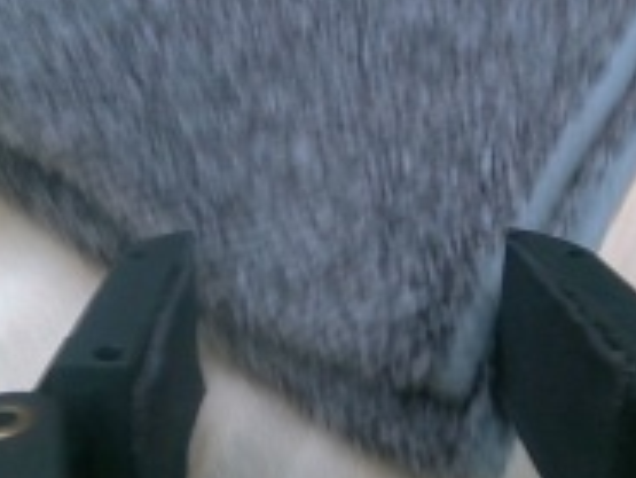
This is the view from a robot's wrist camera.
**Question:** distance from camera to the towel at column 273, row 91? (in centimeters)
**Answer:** approx. 11.1 centimeters

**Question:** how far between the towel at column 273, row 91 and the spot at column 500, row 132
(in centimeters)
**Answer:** approx. 3.5 centimeters

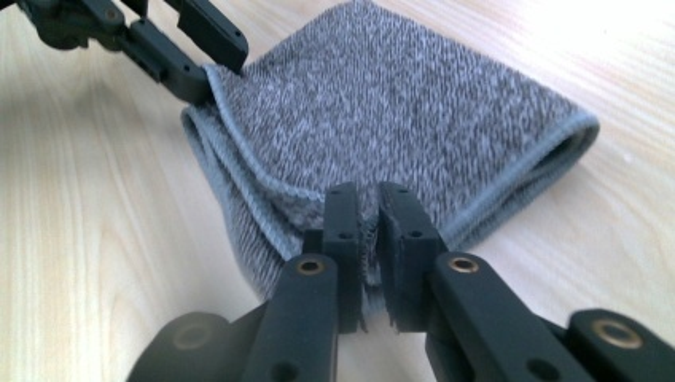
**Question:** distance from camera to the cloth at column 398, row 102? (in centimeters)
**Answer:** approx. 15.5 centimeters

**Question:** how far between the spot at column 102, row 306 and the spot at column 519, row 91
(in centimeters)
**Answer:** approx. 19.5 centimeters

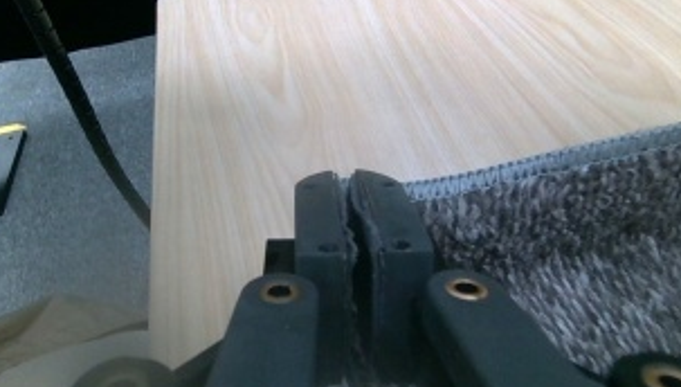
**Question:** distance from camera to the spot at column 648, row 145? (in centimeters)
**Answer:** approx. 15.9 centimeters

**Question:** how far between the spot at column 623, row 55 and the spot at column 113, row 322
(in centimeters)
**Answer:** approx. 34.2 centimeters

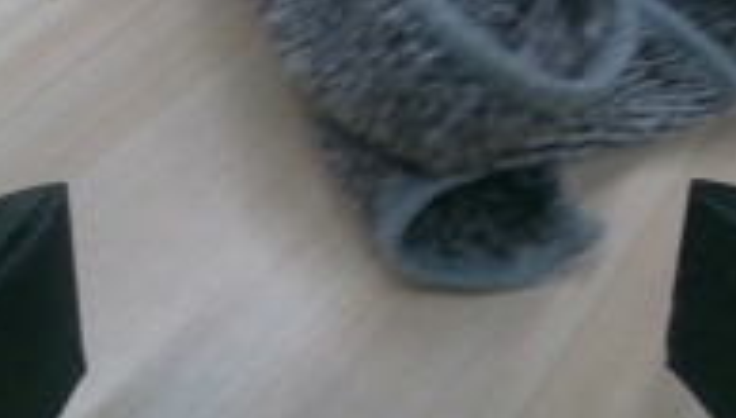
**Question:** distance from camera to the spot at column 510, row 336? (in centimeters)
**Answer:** approx. 13.9 centimeters

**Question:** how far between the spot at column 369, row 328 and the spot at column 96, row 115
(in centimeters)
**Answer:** approx. 6.3 centimeters

